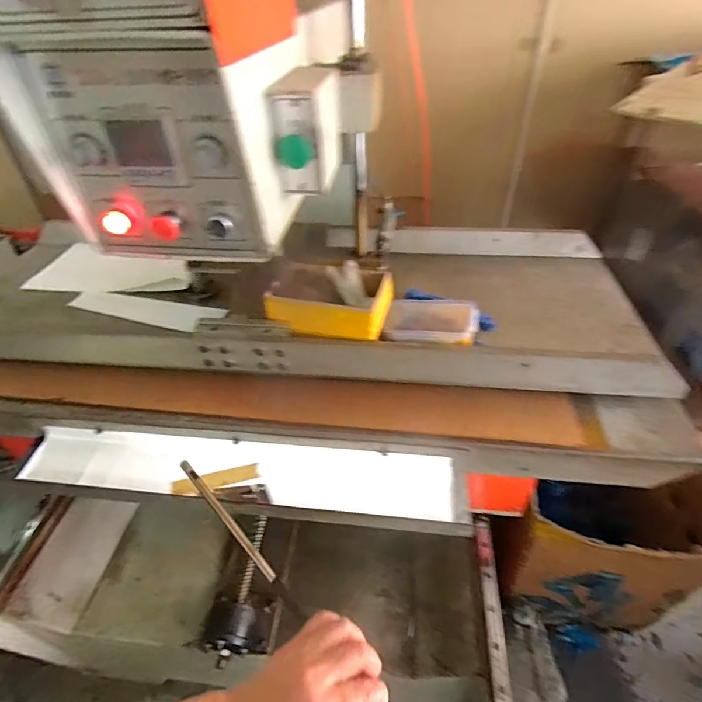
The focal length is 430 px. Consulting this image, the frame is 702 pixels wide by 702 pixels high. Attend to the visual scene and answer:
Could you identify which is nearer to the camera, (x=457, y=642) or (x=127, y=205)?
(x=127, y=205)

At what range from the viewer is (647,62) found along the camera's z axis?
165.1cm

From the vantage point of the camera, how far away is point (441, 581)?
0.901m

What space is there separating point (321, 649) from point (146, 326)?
974 mm

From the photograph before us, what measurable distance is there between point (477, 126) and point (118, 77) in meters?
1.740

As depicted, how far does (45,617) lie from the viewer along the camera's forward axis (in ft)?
3.014

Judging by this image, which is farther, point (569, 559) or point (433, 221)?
point (433, 221)

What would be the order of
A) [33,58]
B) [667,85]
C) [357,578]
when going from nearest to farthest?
[33,58] → [357,578] → [667,85]

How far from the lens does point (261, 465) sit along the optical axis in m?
0.807

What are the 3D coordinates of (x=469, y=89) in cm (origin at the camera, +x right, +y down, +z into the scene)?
(48.4, -107.1, 175.0)

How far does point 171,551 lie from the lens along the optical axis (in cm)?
105.0

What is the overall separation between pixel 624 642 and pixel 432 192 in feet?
5.945

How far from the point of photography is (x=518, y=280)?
3.388ft

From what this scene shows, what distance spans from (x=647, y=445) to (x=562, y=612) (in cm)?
74.9

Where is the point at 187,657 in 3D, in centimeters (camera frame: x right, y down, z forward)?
(-33.7, 63.4, 88.4)

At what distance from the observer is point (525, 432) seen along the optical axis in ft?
2.633

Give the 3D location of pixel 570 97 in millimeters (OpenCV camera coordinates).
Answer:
(904, -1043, 1764)

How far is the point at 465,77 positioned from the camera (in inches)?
68.00

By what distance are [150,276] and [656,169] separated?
1898mm

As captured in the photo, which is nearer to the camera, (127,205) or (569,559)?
(127,205)

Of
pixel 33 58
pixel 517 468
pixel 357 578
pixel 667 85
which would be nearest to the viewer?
pixel 33 58

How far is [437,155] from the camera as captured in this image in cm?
189.2

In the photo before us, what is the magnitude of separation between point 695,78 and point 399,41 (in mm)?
970
